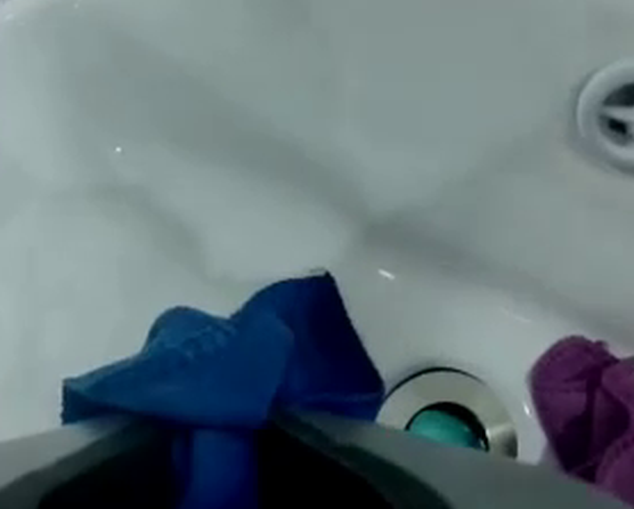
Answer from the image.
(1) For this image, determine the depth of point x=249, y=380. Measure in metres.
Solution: approximately 0.099 m
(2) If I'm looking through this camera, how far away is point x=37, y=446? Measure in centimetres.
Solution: approximately 5.7 cm
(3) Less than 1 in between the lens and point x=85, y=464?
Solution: no
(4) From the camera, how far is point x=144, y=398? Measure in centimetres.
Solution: approximately 8.7 cm
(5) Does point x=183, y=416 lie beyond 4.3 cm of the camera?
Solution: yes
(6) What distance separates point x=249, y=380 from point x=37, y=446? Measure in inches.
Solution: approximately 2.4 in
